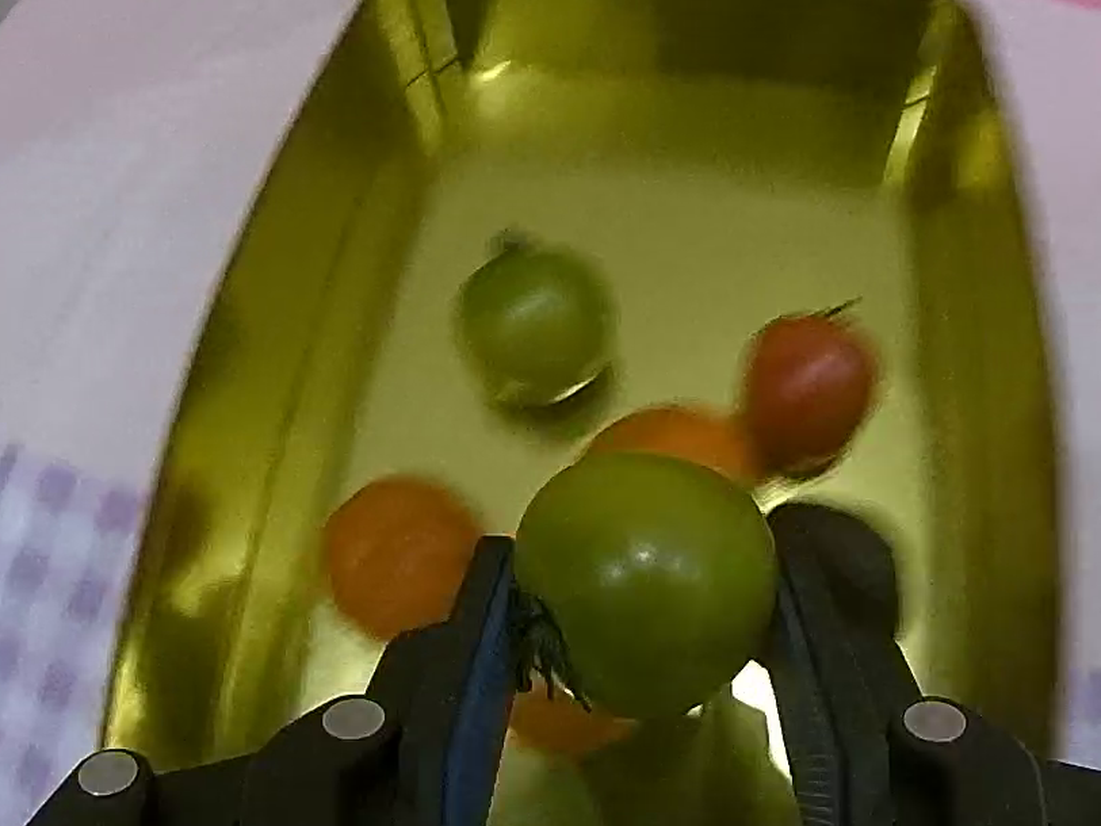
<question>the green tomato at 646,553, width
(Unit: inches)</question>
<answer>About 1.1 inches.</answer>
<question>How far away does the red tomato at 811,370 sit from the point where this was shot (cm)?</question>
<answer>Roughly 17.8 centimetres.</answer>
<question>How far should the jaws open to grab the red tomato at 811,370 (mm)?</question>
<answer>I'd estimate 29 millimetres.</answer>
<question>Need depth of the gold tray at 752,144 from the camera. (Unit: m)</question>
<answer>Around 0.241 metres.</answer>
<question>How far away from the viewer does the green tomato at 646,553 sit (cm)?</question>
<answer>9.6 centimetres, roughly.</answer>
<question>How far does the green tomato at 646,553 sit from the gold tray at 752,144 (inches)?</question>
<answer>About 6.7 inches apart.</answer>
